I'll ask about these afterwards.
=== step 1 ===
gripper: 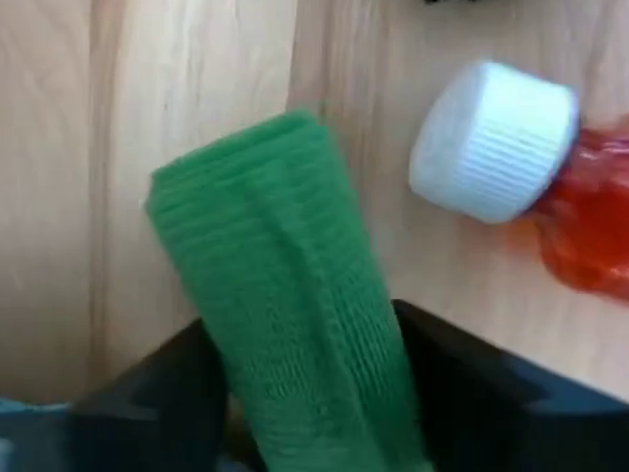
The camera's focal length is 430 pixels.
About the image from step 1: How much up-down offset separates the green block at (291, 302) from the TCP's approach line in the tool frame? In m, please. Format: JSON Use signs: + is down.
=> {"down_m": -0.019}
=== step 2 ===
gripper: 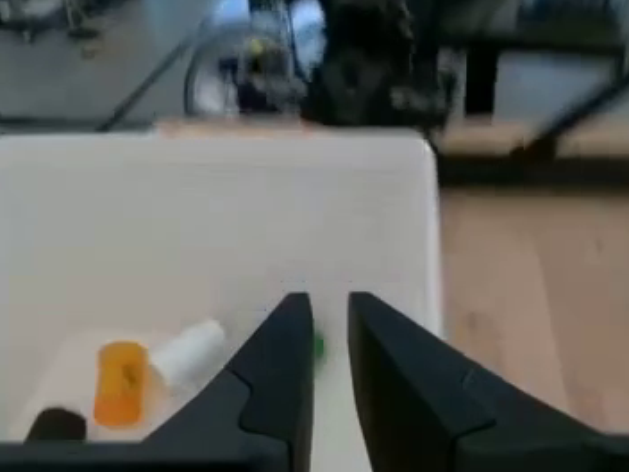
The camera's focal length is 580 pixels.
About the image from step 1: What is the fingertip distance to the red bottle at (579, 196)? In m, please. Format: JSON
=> {"value_m": 0.067}
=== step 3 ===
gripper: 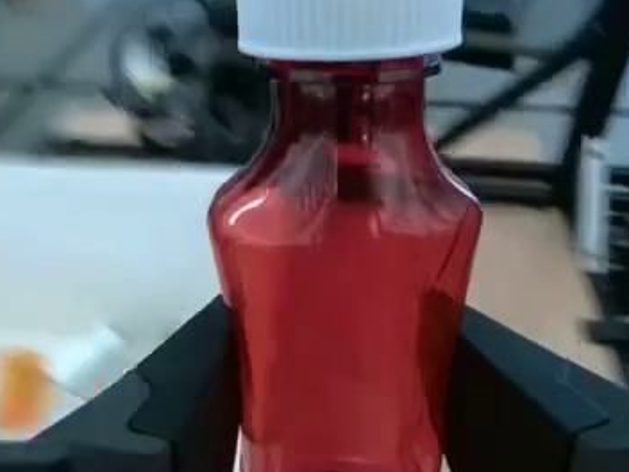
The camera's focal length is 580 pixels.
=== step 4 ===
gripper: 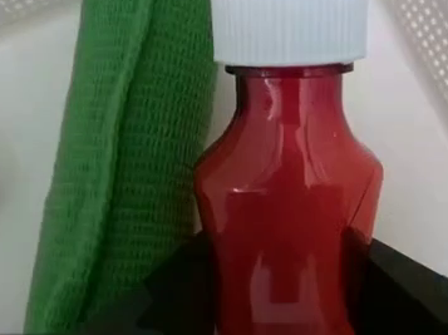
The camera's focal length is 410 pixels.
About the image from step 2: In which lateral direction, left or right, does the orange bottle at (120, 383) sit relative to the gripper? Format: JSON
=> {"value": "left"}
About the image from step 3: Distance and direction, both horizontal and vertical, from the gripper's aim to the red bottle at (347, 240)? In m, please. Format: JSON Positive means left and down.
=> {"left_m": 0.000, "down_m": -0.025}
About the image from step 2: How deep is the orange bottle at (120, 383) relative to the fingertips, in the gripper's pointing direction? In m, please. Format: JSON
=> {"value_m": 0.333}
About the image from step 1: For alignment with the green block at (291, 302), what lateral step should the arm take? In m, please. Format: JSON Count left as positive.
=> {"left_m": 0.006}
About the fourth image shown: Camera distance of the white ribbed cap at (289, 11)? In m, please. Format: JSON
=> {"value_m": 0.070}
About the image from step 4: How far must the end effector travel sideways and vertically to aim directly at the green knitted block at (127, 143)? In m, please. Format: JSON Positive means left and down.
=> {"left_m": 0.036, "down_m": -0.029}
